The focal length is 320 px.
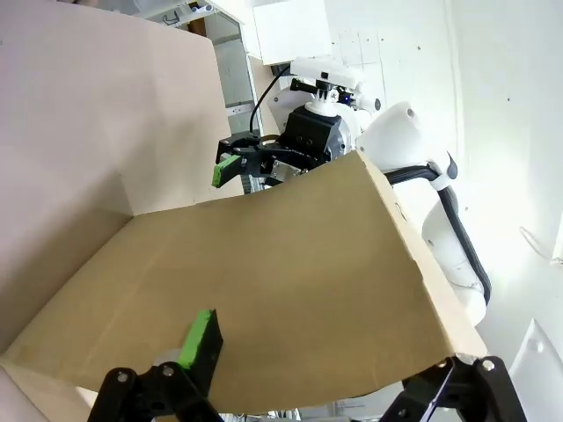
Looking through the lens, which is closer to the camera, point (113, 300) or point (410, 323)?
point (410, 323)

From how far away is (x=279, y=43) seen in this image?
1.70 m

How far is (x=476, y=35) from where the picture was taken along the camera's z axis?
2028 millimetres

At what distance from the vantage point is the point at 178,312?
15.7 cm

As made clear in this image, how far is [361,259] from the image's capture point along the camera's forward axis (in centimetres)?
15.3

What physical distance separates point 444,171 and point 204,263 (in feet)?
1.30

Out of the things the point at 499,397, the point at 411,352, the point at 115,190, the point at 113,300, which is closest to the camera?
the point at 499,397

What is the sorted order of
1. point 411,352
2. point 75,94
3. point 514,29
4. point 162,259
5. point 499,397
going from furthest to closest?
point 514,29 > point 75,94 > point 162,259 > point 411,352 > point 499,397

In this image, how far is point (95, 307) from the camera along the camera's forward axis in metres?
0.19

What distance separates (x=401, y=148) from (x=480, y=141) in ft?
8.87

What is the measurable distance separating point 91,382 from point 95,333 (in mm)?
34

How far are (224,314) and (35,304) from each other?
0.17 meters

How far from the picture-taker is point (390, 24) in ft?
8.03

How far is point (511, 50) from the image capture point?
1.64m

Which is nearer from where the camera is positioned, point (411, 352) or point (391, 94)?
point (411, 352)

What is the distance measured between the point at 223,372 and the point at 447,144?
3399 mm

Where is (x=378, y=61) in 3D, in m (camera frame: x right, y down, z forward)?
(0.896, -1.430, 2.635)

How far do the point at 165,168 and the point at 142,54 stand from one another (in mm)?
170

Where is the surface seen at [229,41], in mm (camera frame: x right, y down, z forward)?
(-445, -1456, 2369)

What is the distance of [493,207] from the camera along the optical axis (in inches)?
95.08

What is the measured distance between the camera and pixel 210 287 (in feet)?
0.57

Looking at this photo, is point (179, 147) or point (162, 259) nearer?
point (162, 259)

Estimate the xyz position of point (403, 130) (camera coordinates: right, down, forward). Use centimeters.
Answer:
(17.2, -12.1, 41.9)
